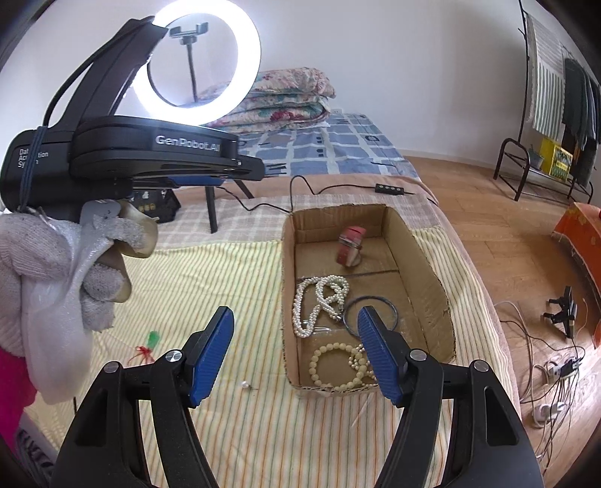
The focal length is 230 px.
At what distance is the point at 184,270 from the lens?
0.363 m

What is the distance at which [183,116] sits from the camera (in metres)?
0.339

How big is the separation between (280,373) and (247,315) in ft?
0.300

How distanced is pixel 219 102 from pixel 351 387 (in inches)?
17.68

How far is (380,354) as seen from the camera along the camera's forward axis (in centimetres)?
8.1

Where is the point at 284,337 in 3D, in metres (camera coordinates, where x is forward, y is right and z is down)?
(0.205, -0.010, 0.082)

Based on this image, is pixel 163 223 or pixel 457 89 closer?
pixel 163 223

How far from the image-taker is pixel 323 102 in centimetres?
93.6

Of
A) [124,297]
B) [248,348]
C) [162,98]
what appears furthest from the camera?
[162,98]

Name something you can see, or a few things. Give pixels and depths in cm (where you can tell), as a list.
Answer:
- white pearl necklace [319,300]
- cream bead bracelet [338,364]
- open cardboard box [420,258]: 26.2 cm
- small pearl earring [245,384]: 22.1 cm
- thin dark bangle [370,300]
- stand [349,244]: 30.0 cm

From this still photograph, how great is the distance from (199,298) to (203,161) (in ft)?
0.894

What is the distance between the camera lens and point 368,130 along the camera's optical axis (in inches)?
38.49

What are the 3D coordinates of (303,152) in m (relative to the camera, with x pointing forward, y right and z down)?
(0.769, 0.027, -0.342)

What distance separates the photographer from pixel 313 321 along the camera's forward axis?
0.269 m

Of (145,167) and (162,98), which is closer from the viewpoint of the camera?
(145,167)

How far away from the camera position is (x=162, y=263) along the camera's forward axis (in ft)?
1.266

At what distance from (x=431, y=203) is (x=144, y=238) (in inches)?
20.76

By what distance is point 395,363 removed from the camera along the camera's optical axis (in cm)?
7.0
